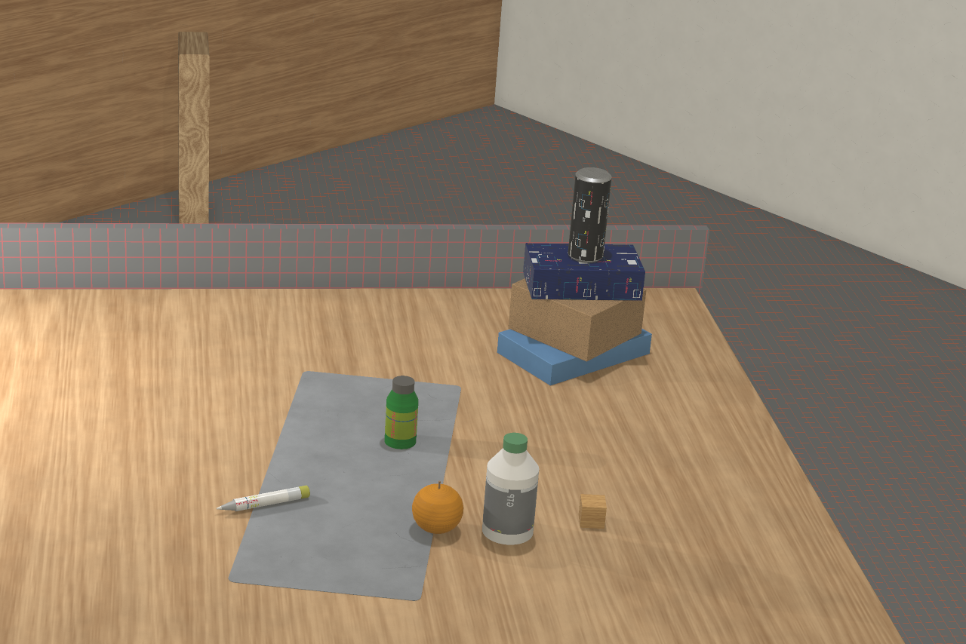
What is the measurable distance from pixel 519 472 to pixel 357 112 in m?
3.781

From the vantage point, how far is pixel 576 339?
2.766m

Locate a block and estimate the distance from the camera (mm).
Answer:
(592, 511), 2407 mm

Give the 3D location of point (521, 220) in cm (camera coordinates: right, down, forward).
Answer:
(11.4, -29.9, 553.3)

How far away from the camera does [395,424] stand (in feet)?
8.369

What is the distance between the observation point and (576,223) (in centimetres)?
275.9

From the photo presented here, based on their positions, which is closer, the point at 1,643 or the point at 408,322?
the point at 1,643

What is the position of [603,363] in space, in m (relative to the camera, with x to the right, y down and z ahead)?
(0.181, 0.062, 2.821)

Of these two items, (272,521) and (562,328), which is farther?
(562,328)

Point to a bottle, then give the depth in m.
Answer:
(510, 492), 2.336 m

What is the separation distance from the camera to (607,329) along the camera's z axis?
2.782m

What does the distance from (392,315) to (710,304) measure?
89.82 inches

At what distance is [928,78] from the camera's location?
520.5 centimetres

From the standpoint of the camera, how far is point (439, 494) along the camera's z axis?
7.722 ft

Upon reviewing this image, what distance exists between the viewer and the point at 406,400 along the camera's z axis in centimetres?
253.8

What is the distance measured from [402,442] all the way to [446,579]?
31.8 cm

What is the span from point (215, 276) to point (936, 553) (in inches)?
72.38

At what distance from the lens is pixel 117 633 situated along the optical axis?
2145 mm

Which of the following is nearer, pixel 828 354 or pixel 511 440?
pixel 511 440
